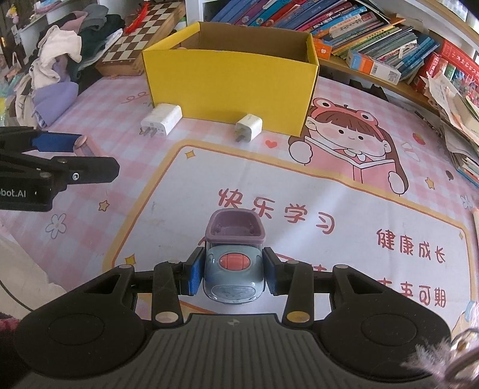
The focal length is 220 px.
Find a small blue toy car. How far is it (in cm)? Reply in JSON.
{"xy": [233, 279], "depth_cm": 11.2}
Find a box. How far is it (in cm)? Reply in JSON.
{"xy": [233, 72], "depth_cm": 25.0}
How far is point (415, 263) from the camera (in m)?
0.201
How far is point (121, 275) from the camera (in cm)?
7.6
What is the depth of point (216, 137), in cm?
30.7
